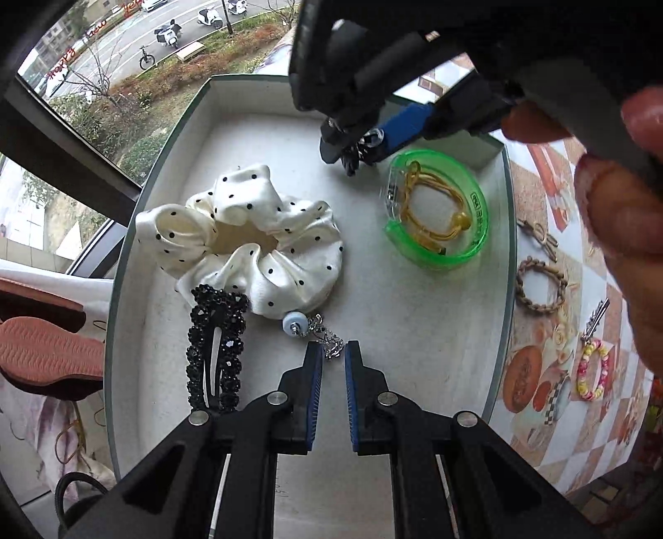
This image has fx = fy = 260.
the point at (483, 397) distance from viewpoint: 11.4 centimetres
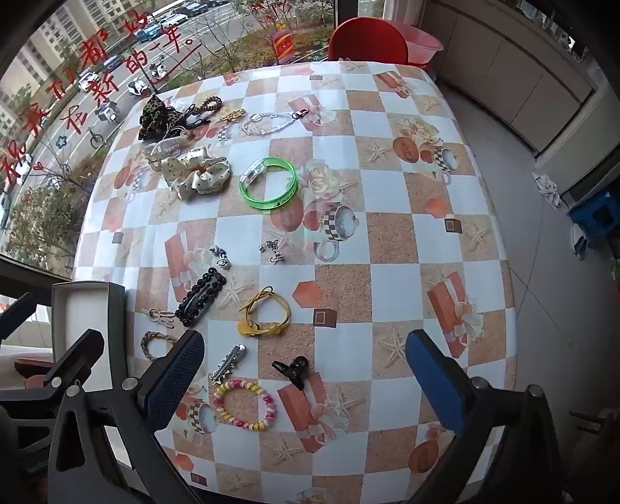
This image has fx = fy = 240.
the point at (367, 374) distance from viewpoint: 24.0 centimetres
